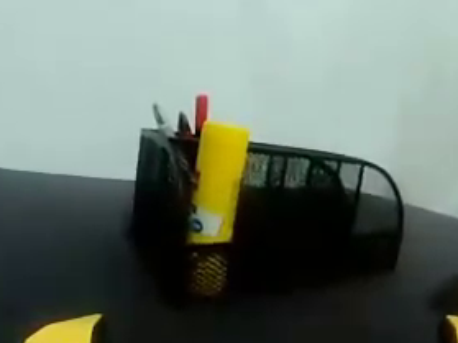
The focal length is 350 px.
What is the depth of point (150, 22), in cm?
54.7
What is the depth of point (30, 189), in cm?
38.7
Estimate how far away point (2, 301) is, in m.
0.146
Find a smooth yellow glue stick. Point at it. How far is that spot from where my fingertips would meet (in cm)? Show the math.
Where the fingertips would meet: pixel (267, 304), depth: about 12.4 cm
Smooth yellow glue stick: pixel (215, 181), depth: about 20.7 cm
Ahead = object depth - fingertip depth = 20.7 - 12.4 = 8.3 cm
Right of the fingertips: about -3.2 cm
Down from the fingertips: about -4.4 cm
Straight-line distance = sqrt(ahead^2 + right^2 + down^2) = sqrt(8.3^2 + (-3.2)^2 + (-4.4)^2) = 9.9 cm
